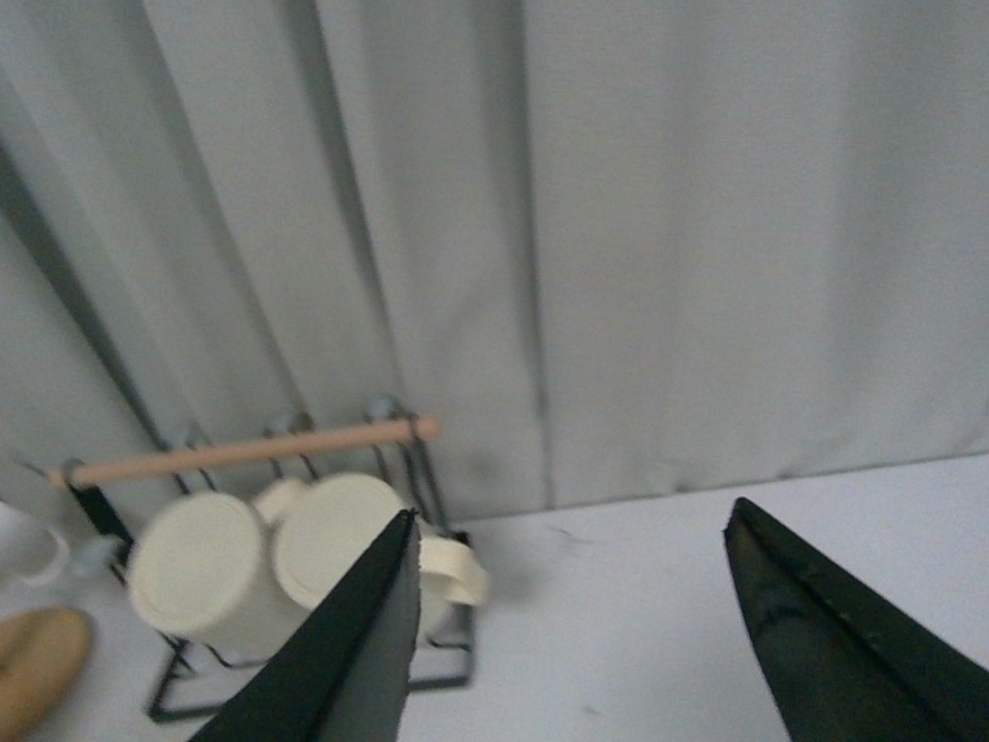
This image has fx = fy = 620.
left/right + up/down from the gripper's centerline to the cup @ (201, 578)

Left by 16.0 centimetres, then down by 17.8 centimetres

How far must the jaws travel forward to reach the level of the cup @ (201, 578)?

About 14.5 centimetres

